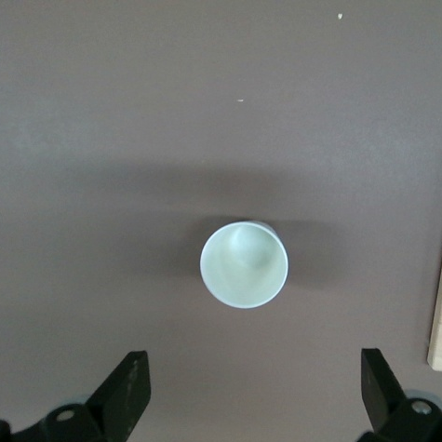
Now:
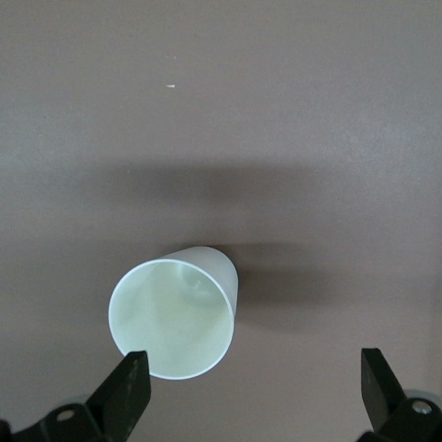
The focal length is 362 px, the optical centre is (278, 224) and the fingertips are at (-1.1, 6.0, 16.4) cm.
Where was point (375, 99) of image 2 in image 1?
[389, 119]
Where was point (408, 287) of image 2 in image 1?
[405, 258]
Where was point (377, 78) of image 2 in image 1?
[392, 104]
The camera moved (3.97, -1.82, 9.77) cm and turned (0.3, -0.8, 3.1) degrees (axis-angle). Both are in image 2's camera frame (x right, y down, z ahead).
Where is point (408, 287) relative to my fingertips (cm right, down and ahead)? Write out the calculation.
Same point in image 1: (405, 258)
Lens distortion: small
With the camera's turn undone = (405, 258) rotated by (-0.3, 0.8, -3.1) degrees = (412, 253)
Parallax in y = 253 - 287 = -34 px
Pixels from centre = 253 - 224 = 29 px
Depth = (focal length * move down - pixels from centre * move ahead) / parallax = (362 * (-1.82) - 29 * 9.77) / (-34) = (-658.84 - 283.33) / (-34) = -942.17 / (-34) = 27.7 cm
Right of the camera: about 10.1 cm
Down from the camera: about 4.8 cm
From the fingertips = (right, down, depth) - fingertips = (10.1, 4.8, 27.7) - (-1.1, 6.0, 16.4) = (11.2, -1.2, 11.3) cm
Between the fingers? no
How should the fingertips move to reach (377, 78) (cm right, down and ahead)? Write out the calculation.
Same point in image 1: (392, 104)
Lens distortion: small
With the camera's turn undone = (392, 104) rotated by (-0.3, 0.8, -3.1) degrees = (391, 99)
Parallax in y = 99 - 78 = 21 px
Pixels from centre = 99 - 224 = -125 px
Depth = (focal length * move down - pixels from centre * move ahead) / parallax = (362 * (-1.82) - (-125) * 9.77) / 21 = (-658.84 - (-1221.25)) / 21 = 562.41 / 21 = 26.8 cm
Right of the camera: about 7.4 cm
Down from the camera: about -10.9 cm
From the fingertips = (right, down, depth) - fingertips = (7.4, -10.9, 26.8) - (-1.1, 6.0, 16.4) = (8.5, -16.9, 10.4) cm
Between the fingers? no
